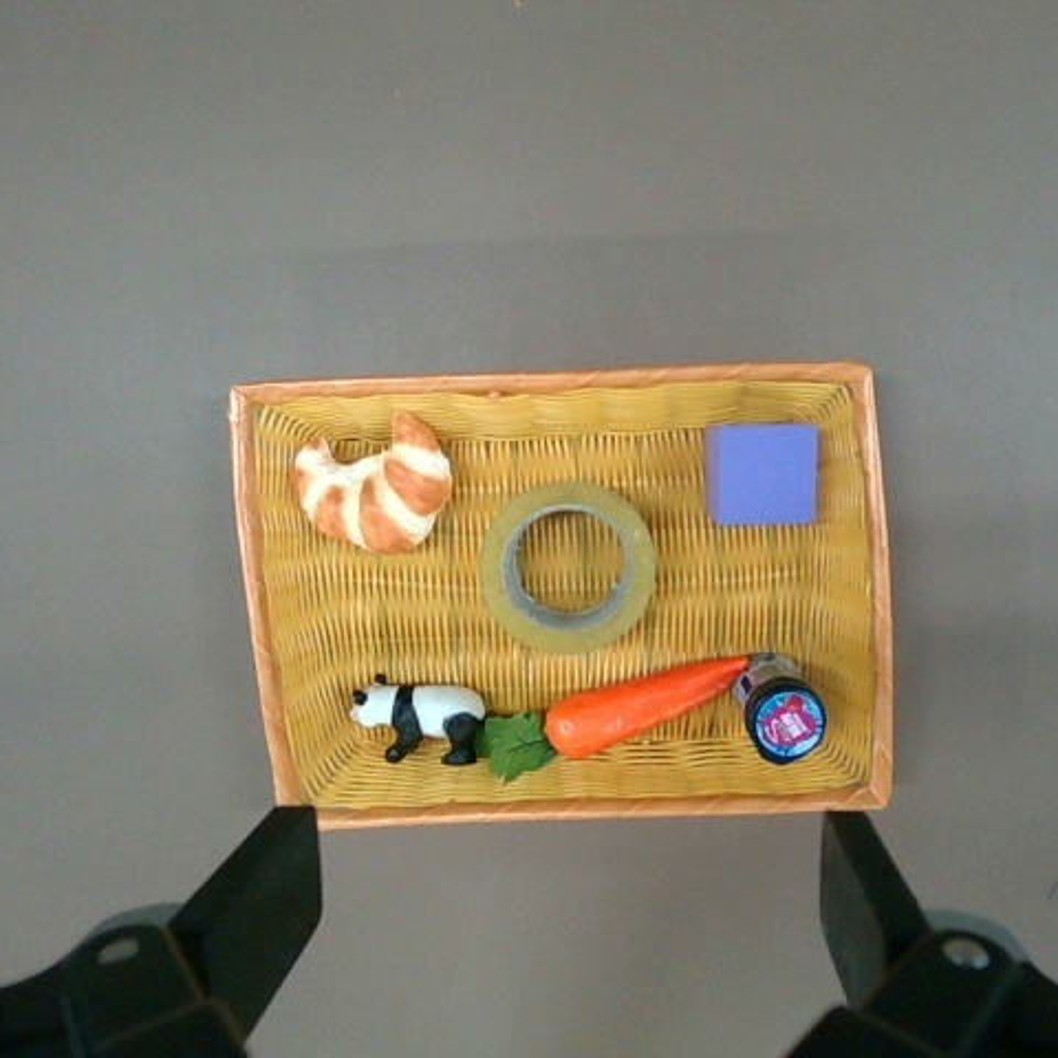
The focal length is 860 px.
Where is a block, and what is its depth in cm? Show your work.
Location: (761, 463)
Edge pixels: (706, 474), (816, 474)
Size in the image = 816 - 706 = 110 px
Physical size: about 6.7 cm
Depth = focal length * physical size / size in the image = 860 * 6.7 / 110 = 52.4 cm
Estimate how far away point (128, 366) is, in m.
0.58
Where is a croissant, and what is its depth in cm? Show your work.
Location: (380, 501)
Edge pixels: (307, 513), (449, 465)
Size in the image = sqrt((449 - 307)^2 + (513 - 465)^2) = 150 px
Physical size: about 9.6 cm
Depth = focal length * physical size / size in the image = 860 * 9.6 / 150 = 55.0 cm
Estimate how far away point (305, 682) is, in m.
0.57
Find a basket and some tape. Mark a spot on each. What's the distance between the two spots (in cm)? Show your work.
Basket: pixel (340, 616), depth: about 59.0 cm
Tape: pixel (545, 629), depth: about 54.8 cm
Offset across the image: about 14.6 cm
Depth offset = 59.0 - 54.8 = 4.2 cm
Total distance = sqrt(offset across the image^2 + depth offset^2) = sqrt(14.6^2 + 4.2^2) = 15.2 cm
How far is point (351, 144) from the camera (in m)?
0.56
